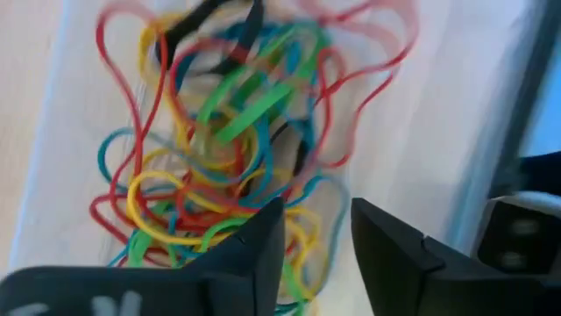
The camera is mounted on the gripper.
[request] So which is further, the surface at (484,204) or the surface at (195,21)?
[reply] surface at (484,204)
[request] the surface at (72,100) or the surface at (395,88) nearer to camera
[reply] surface at (72,100)
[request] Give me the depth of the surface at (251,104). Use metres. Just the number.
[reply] 0.127
